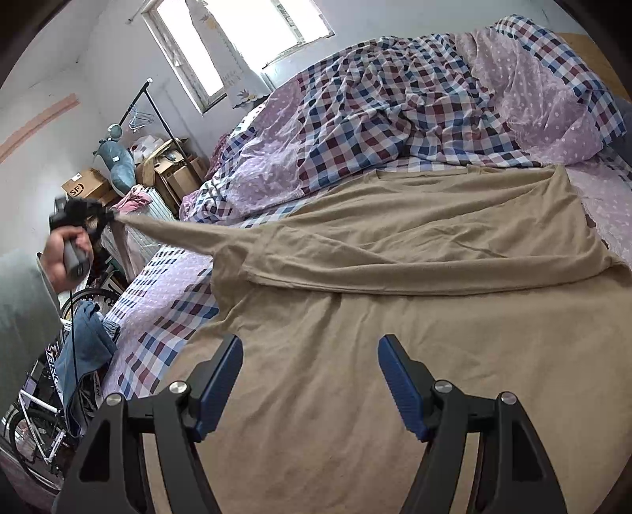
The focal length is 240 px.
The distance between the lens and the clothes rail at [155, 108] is 39.7 in.
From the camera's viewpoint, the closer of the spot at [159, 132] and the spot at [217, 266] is the spot at [217, 266].
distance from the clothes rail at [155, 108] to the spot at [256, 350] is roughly 64.5 in
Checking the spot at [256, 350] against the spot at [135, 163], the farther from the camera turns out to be the spot at [135, 163].
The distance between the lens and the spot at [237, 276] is 12.8 in.
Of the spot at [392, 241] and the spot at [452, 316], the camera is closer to the spot at [452, 316].
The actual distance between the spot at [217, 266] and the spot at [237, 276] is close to 1.5 in.
